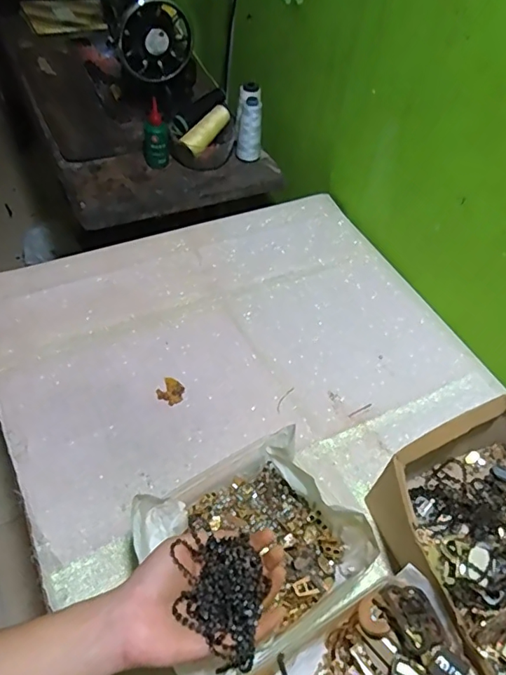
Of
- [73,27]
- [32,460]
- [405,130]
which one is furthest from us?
[73,27]

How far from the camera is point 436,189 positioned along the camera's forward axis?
2.264 ft

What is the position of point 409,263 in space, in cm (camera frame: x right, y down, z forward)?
(24.1, -11.4, 78.6)

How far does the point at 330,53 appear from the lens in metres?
0.80

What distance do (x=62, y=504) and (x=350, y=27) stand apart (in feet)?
2.45

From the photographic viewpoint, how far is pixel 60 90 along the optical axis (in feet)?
3.48

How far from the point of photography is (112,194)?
0.88m

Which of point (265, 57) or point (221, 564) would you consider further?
point (265, 57)

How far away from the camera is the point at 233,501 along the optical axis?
0.52m

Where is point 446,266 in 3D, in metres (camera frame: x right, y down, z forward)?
(0.275, -0.101, 0.724)

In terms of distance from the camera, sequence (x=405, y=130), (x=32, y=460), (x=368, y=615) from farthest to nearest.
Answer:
(x=405, y=130)
(x=32, y=460)
(x=368, y=615)

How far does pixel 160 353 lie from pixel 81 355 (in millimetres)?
103

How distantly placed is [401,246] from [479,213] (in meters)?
0.16

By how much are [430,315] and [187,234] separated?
0.39 meters

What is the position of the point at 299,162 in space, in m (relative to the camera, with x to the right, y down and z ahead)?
(0.089, -0.333, 0.972)

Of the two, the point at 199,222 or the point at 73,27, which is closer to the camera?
the point at 199,222

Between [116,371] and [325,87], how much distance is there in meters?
0.57

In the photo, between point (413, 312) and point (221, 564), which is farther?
point (413, 312)

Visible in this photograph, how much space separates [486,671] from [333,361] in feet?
1.25

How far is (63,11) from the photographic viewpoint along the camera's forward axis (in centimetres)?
120.3

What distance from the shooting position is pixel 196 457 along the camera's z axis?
0.59m

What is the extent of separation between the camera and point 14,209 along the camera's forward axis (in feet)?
6.17

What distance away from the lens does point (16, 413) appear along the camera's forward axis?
606 millimetres
